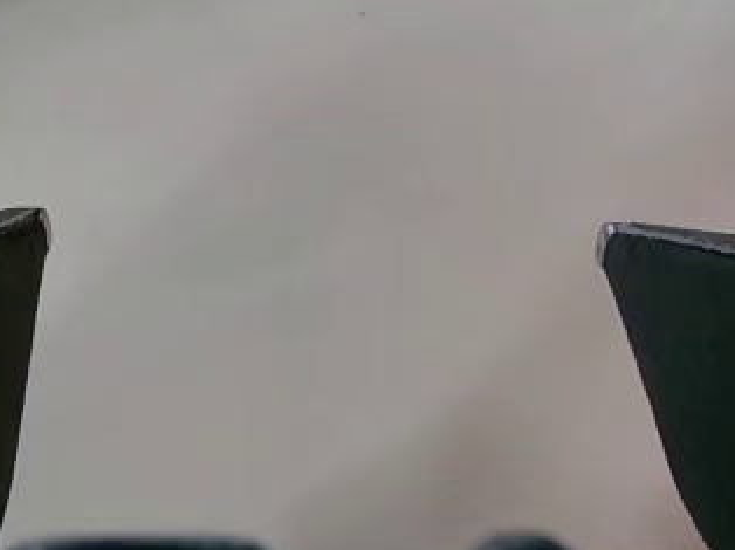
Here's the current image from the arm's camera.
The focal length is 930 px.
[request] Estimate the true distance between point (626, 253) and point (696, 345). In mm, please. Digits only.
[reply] 17
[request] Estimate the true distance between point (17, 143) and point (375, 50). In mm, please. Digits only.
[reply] 93
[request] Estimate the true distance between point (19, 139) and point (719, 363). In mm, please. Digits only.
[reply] 180
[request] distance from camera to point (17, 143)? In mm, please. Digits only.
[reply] 217
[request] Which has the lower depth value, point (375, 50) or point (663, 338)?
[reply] point (663, 338)
